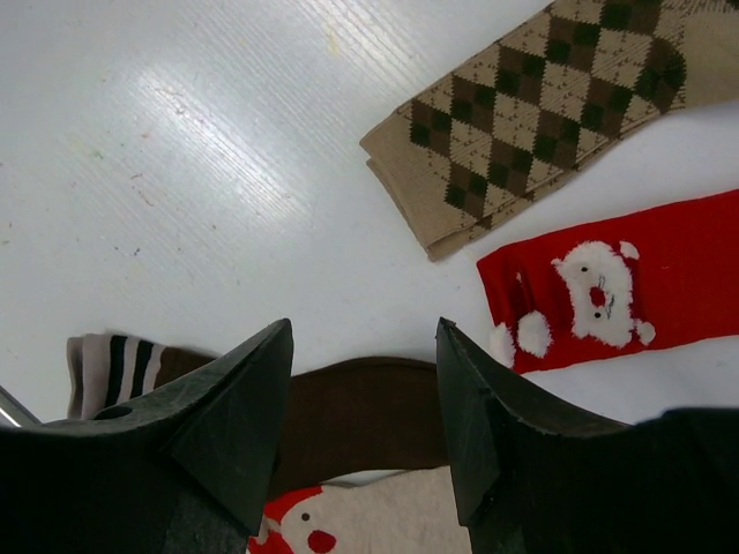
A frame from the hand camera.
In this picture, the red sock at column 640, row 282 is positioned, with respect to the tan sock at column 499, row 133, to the right.
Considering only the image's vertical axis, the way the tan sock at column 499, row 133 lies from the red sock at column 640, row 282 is up.
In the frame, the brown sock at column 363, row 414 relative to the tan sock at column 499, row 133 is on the left.
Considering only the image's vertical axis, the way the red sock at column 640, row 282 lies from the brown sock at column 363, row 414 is up.
